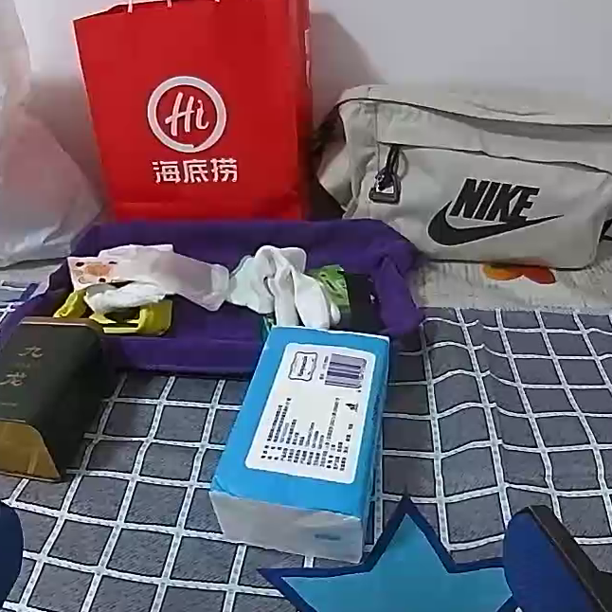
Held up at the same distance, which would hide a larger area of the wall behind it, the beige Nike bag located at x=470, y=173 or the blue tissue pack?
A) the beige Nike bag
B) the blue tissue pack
A
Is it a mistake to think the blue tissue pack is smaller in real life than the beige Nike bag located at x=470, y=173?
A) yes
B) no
B
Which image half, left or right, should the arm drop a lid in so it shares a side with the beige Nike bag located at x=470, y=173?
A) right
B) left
A
